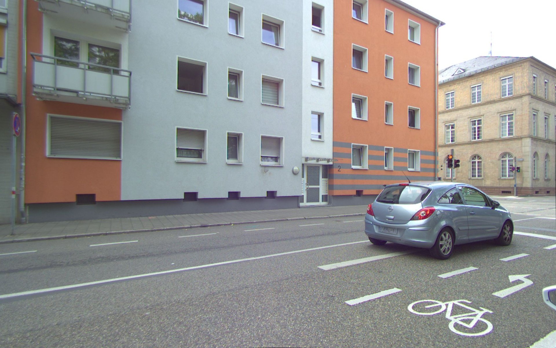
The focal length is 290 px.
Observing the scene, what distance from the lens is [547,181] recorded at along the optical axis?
106 ft

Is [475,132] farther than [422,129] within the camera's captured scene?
Yes

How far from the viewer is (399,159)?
60.2 ft

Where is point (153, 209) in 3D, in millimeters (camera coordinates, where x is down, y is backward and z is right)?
(1231, -11081, -4913)

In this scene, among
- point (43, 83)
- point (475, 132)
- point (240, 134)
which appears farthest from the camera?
point (475, 132)

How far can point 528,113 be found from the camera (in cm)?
2984

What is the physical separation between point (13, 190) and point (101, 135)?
2988 mm

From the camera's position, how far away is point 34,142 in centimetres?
914

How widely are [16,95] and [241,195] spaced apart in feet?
27.3

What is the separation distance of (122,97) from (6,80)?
341 cm

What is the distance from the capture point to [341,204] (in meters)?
15.6

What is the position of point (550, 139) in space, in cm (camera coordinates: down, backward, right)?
(-399, -3271, 3099)

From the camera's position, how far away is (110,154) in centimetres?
1049

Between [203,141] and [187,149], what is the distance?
28.1 inches

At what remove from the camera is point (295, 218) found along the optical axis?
36.6 ft

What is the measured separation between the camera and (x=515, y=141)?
1182 inches

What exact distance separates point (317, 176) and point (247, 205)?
4490 mm

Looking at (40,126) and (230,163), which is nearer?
(40,126)

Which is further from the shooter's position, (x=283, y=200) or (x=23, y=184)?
(x=283, y=200)

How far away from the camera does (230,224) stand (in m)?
9.69

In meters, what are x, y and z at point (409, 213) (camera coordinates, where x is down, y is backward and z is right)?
(0.69, -5.41, 2.46)

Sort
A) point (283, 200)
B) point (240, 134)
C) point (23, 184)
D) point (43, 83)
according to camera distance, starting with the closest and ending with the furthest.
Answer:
point (43, 83) < point (23, 184) < point (240, 134) < point (283, 200)

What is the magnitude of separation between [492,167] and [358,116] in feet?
79.5
